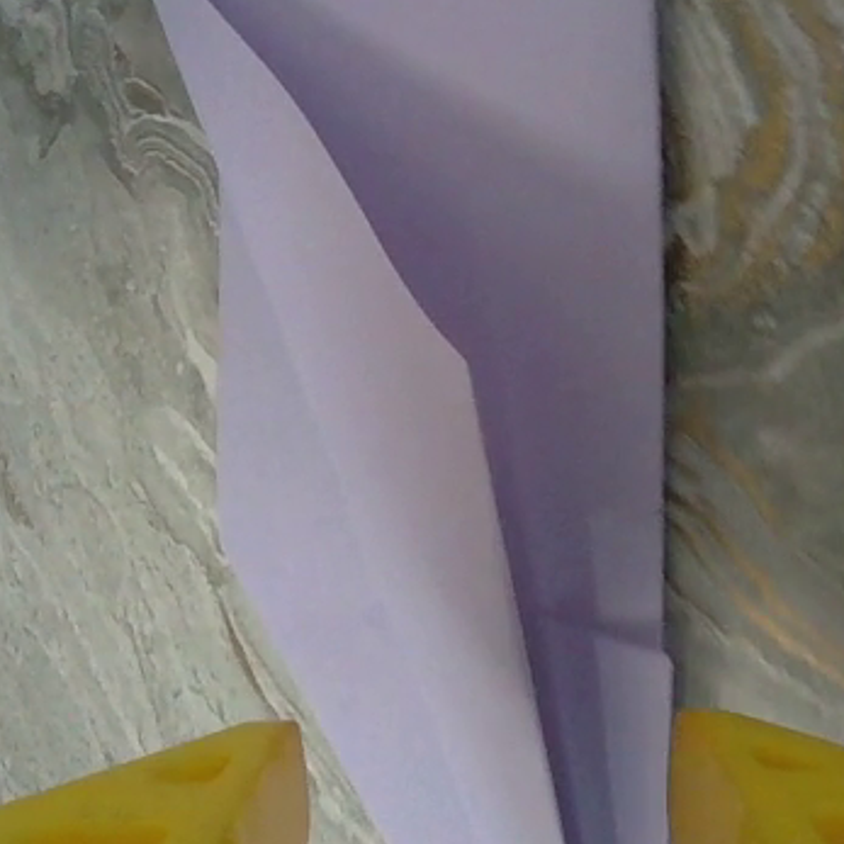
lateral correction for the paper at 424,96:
left by 1 centimeter
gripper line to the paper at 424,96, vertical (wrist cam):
up by 5 centimeters
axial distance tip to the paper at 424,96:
9 centimeters
